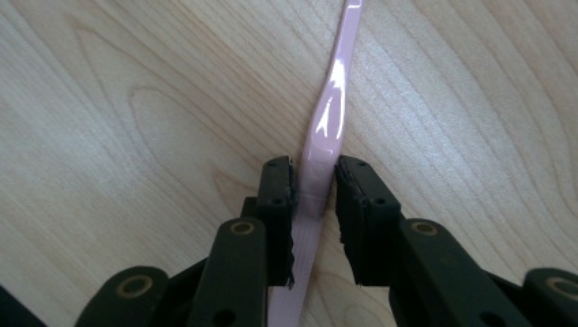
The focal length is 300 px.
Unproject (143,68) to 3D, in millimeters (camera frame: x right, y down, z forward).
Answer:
(-52, -34, 107)

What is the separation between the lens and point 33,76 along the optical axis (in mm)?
108

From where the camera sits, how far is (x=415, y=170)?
112 mm

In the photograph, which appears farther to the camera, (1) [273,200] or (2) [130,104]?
(2) [130,104]

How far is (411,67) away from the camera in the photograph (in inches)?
4.14

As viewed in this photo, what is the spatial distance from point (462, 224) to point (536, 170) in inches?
1.31

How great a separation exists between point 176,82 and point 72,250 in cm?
8.2

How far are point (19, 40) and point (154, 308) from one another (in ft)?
0.377

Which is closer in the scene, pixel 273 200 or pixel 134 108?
pixel 273 200

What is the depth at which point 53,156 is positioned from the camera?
11.3cm

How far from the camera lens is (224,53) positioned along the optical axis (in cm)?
10.5

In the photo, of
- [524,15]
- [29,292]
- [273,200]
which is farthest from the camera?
[29,292]

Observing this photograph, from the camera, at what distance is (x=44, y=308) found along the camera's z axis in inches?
4.93

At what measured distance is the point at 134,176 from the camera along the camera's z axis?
0.114m

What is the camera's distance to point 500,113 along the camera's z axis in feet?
0.352

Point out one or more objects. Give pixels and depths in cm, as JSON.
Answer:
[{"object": "toothbrush", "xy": [327, 128], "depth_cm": 9.5}]

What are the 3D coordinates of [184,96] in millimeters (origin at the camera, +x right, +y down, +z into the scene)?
(-38, -25, 108)

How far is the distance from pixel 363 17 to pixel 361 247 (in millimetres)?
78
